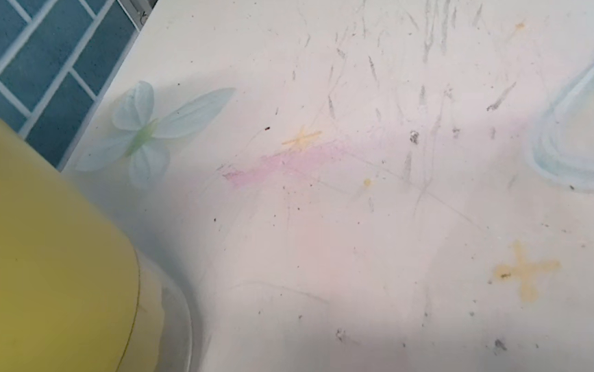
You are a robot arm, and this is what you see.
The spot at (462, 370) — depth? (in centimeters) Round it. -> 16 cm
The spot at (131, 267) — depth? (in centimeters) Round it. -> 19 cm
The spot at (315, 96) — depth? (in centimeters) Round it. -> 28 cm
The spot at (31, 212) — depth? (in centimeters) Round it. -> 15 cm
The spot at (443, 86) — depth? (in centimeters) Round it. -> 24 cm
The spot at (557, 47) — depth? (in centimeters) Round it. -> 23 cm
